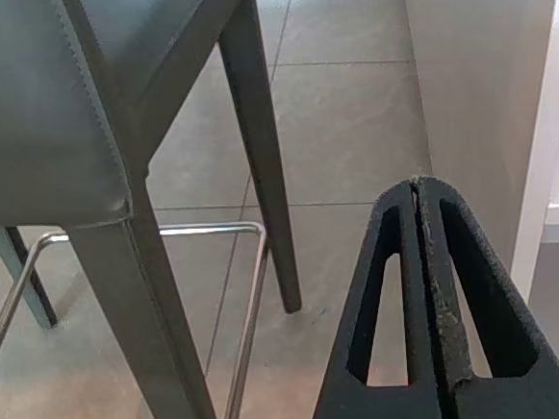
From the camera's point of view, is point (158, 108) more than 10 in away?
Yes.

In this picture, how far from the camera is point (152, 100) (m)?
0.363

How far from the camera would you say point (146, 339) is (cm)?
39.6

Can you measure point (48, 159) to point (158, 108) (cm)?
8.1

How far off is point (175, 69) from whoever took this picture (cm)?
40.1

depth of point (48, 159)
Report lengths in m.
0.312

